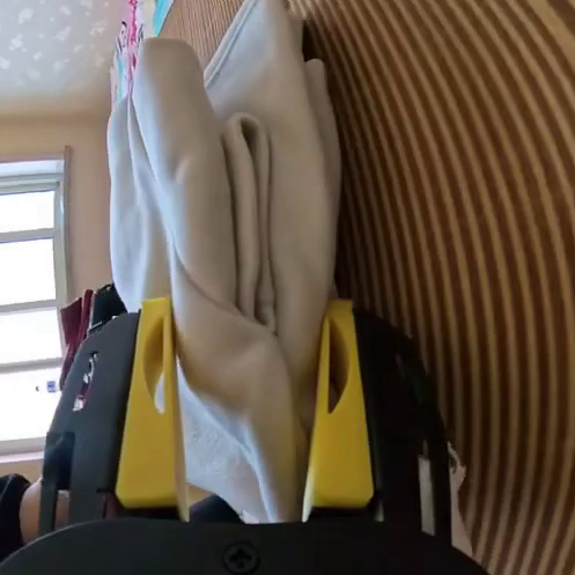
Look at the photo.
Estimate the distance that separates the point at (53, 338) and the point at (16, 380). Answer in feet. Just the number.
1.3

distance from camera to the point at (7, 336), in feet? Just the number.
5.2

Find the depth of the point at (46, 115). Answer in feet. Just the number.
5.3

